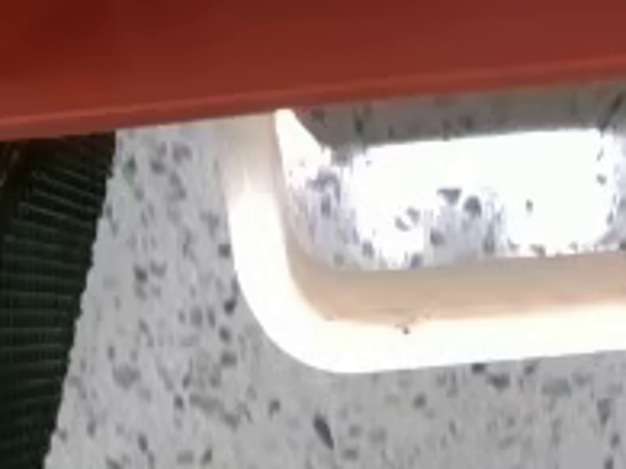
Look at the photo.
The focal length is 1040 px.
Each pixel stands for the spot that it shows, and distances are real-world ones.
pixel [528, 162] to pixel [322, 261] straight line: 4.0 centimeters
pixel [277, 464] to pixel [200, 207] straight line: 5.7 centimeters
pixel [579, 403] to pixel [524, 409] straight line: 1.1 centimeters
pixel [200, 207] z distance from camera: 18.3 centimeters
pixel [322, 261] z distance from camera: 18.5 centimeters
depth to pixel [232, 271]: 18.9 centimeters
